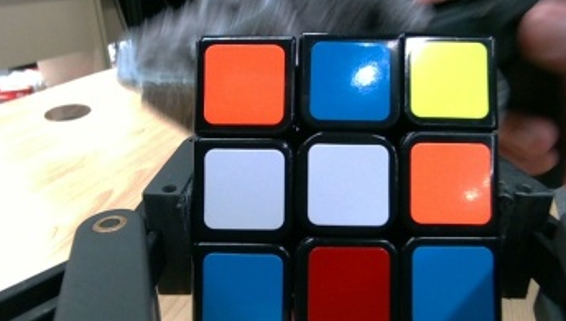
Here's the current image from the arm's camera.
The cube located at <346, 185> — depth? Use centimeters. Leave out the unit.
7.4
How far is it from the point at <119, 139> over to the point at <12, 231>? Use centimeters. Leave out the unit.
14.0
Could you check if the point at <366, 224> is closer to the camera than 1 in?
No.
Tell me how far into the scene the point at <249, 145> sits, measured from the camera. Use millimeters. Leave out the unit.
75
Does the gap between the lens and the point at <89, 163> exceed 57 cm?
No.
